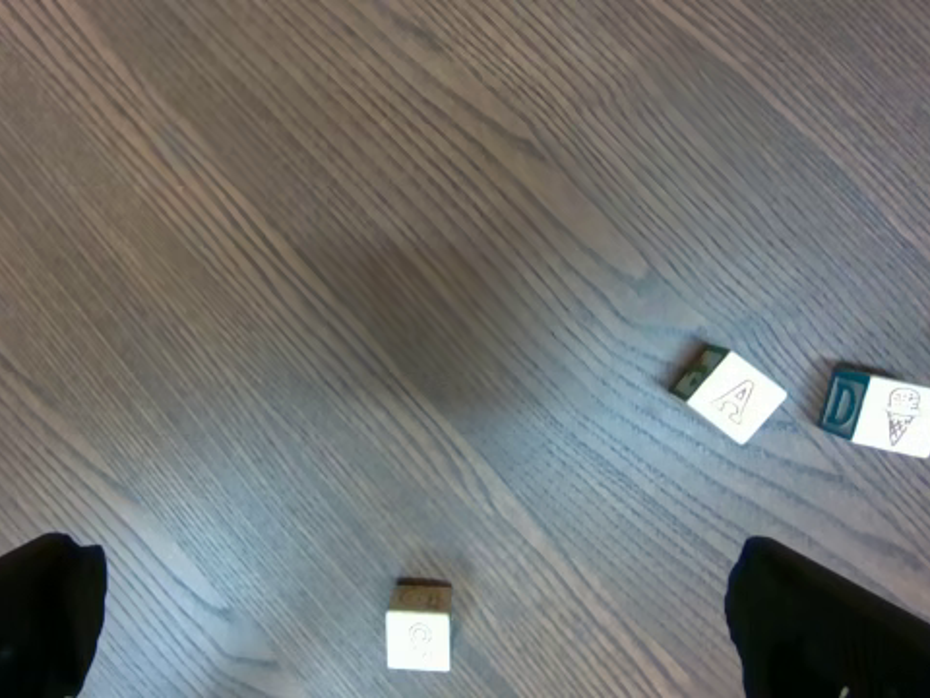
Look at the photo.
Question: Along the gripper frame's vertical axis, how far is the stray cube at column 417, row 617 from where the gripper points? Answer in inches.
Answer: 7 down

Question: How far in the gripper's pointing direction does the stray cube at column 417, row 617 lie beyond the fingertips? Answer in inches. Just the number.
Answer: 6

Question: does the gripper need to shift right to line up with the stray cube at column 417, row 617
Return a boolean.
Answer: True

